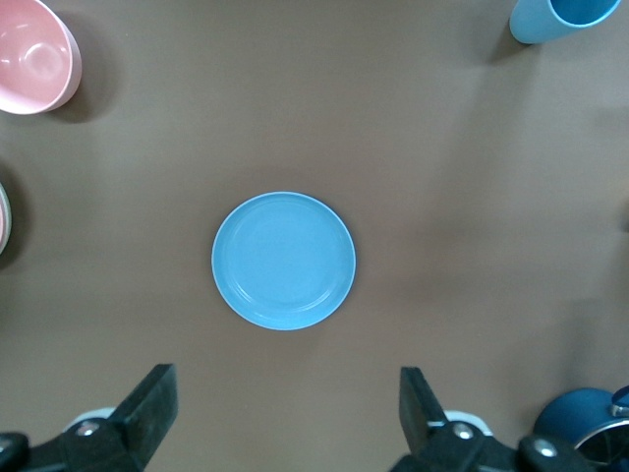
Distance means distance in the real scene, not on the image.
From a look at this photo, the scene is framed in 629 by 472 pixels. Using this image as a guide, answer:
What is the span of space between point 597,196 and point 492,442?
555 mm

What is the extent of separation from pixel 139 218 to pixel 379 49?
0.401m

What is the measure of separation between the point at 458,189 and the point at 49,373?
2.226ft

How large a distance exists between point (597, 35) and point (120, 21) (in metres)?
0.612

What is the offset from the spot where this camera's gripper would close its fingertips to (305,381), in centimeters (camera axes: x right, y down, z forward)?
(-0.7, 16.2, 42.4)

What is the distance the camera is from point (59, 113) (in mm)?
510

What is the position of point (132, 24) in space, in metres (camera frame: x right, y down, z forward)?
(-0.239, -0.276, 0.486)

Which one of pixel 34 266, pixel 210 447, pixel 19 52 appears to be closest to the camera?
pixel 19 52

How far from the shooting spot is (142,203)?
0.534 meters

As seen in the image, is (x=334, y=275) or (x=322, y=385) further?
(x=322, y=385)

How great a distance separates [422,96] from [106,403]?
66.2 centimetres

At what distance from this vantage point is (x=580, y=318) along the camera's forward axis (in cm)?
56.2

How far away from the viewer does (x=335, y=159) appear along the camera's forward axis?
1.702ft

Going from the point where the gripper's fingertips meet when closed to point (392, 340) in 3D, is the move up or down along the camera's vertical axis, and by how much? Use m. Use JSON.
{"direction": "down", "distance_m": 0.096}

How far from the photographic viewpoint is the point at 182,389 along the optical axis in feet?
1.947

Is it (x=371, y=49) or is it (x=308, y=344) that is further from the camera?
(x=308, y=344)

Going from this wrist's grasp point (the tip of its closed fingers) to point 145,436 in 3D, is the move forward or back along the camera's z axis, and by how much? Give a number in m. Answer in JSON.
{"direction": "back", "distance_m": 0.041}

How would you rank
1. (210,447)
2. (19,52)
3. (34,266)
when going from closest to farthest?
(19,52), (34,266), (210,447)

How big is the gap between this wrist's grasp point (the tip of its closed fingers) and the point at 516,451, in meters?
0.090

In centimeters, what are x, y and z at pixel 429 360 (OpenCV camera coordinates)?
(17.2, 18.7, 57.8)

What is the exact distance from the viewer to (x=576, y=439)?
0.523 meters

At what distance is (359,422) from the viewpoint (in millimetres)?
602

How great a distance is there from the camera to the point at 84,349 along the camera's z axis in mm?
581

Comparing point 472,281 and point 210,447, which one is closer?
point 472,281

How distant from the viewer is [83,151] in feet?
1.707

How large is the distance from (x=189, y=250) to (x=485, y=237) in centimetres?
42.3

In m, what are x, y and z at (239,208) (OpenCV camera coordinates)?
(-0.106, -0.039, 0.519)
